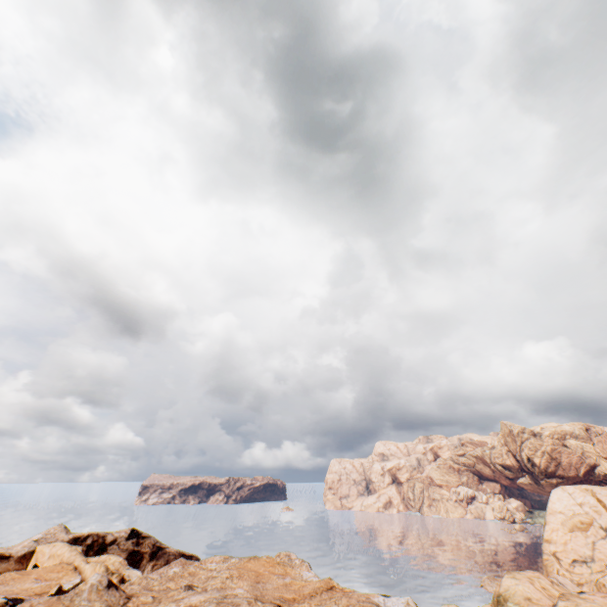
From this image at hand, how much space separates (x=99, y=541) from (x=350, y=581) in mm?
54815

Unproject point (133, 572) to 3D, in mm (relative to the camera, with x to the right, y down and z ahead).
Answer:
(-29942, 47343, 54952)

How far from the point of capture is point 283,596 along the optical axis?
32964mm

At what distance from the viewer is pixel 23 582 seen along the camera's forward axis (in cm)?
4191

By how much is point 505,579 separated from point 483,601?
2479cm

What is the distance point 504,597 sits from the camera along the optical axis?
4173 centimetres

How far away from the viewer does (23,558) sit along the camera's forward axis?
54.3 m

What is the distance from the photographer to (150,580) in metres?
42.3

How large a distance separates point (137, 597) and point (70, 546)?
3424 centimetres

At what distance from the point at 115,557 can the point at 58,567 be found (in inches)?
442

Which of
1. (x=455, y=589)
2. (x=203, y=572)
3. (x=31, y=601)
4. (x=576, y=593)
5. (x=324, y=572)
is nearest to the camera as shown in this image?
(x=576, y=593)

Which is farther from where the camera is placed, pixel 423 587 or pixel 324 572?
pixel 324 572

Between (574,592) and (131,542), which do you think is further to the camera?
(131,542)

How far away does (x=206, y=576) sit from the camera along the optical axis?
40.4 m

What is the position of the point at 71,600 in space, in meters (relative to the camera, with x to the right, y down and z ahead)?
(-22.63, 29.02, 30.46)

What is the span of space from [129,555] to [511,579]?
72462 mm

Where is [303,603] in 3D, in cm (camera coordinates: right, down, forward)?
(5, 2733, 2833)

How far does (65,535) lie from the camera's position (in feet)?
206

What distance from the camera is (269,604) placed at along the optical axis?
2732cm

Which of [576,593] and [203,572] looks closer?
[576,593]

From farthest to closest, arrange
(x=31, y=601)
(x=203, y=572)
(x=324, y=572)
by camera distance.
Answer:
(x=324, y=572) → (x=203, y=572) → (x=31, y=601)

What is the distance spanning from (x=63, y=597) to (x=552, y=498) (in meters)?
101

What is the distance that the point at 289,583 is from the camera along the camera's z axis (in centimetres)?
3636
